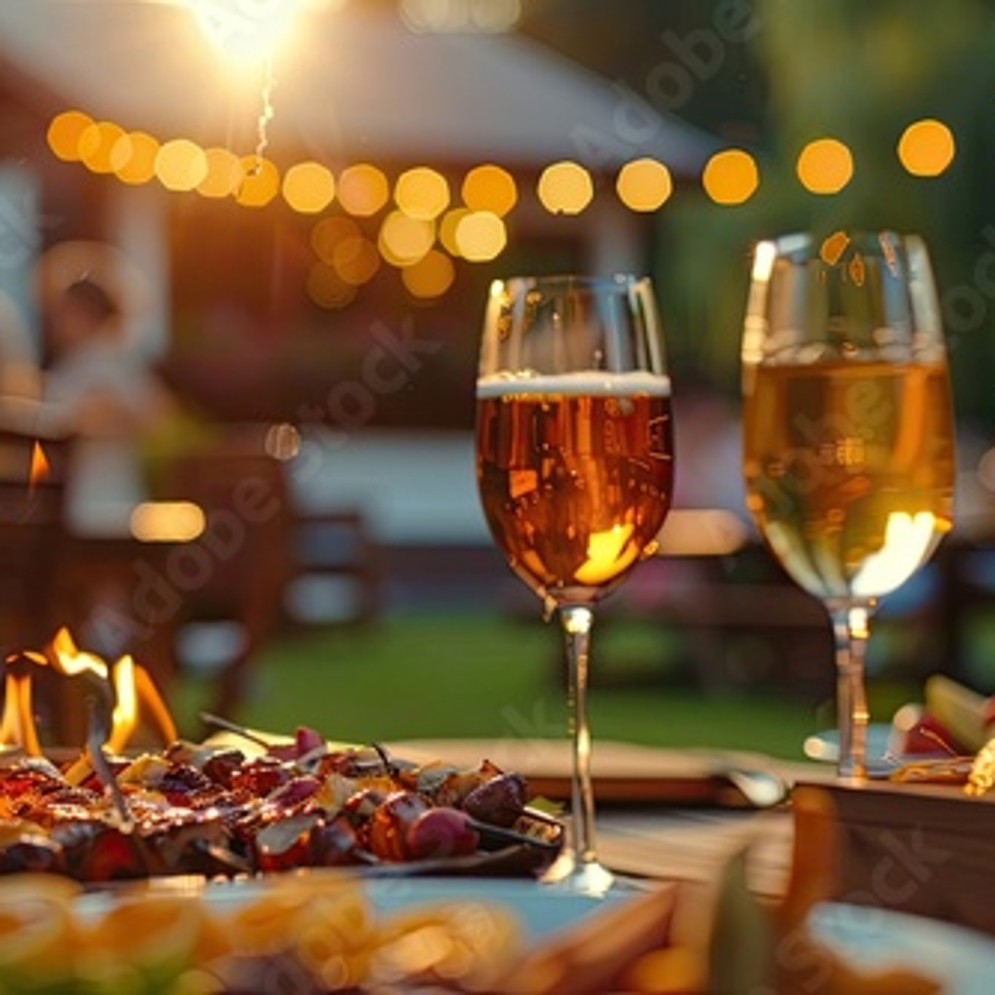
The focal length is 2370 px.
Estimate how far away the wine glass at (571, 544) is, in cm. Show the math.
Edge pixels: (574, 276), (574, 888)
True size ≈ 36.1 cm
Size in the image = 888 − 276 = 612 px
Distance from the camera = focal length × true size ÷ size in the image = 2370 × 36.1 ÷ 612 = 139.8 cm
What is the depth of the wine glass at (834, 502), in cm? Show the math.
Edge pixels: (848, 235), (848, 776)
True size ≈ 32.8 cm
Size in the image = 776 − 235 = 541 px
Distance from the camera = focal length × true size ÷ size in the image = 2370 × 32.8 ÷ 541 = 143.7 cm
